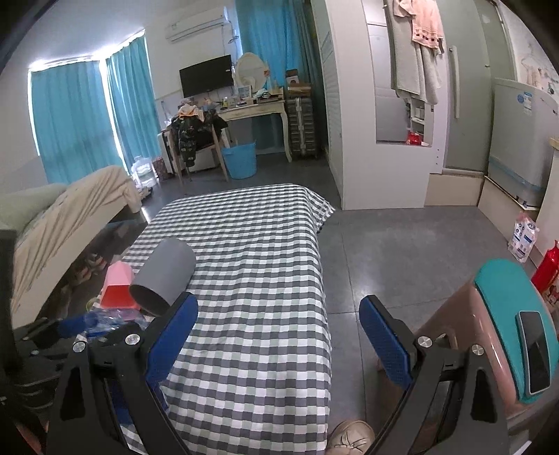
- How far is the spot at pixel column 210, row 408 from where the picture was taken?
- 15.4 centimeters
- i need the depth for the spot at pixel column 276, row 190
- 51.3 centimeters
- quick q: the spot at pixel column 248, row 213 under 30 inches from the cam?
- Yes
